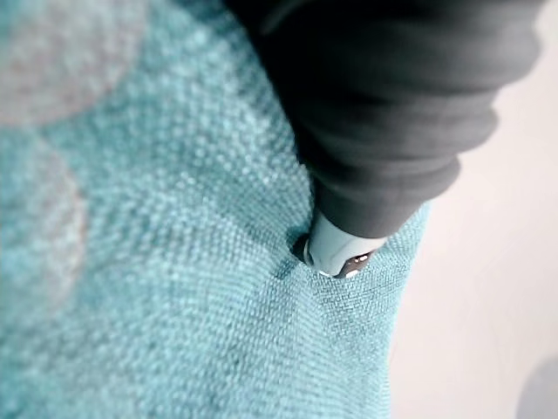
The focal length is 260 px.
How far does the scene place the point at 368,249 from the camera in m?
0.076

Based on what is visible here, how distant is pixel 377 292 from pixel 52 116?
119mm

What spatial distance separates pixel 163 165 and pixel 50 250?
2.7cm

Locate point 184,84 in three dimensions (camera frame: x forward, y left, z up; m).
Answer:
(0.054, 0.021, 0.027)

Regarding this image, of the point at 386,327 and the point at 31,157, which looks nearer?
the point at 31,157

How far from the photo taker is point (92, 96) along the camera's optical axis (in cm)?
5.2

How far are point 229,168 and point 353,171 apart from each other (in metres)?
0.029

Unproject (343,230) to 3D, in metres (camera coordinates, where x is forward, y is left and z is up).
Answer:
(0.071, -0.016, -0.004)

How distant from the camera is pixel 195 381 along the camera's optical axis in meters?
0.065

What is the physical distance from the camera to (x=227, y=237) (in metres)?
0.070

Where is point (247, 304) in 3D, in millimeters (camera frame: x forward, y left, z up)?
(76, 11, -25)

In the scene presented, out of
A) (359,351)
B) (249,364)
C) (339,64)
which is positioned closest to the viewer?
(339,64)

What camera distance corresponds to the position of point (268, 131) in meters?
0.061

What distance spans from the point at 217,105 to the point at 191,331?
0.054 meters

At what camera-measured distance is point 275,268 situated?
0.082m

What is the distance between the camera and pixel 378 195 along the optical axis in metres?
0.061

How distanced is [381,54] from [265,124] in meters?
0.027

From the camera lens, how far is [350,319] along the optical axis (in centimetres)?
11.1

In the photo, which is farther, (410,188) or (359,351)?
(359,351)

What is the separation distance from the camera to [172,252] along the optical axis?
63 millimetres

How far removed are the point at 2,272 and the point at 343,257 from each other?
0.076 metres

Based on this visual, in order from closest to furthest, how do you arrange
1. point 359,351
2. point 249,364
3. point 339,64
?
point 339,64 < point 249,364 < point 359,351

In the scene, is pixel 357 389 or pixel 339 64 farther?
pixel 357 389
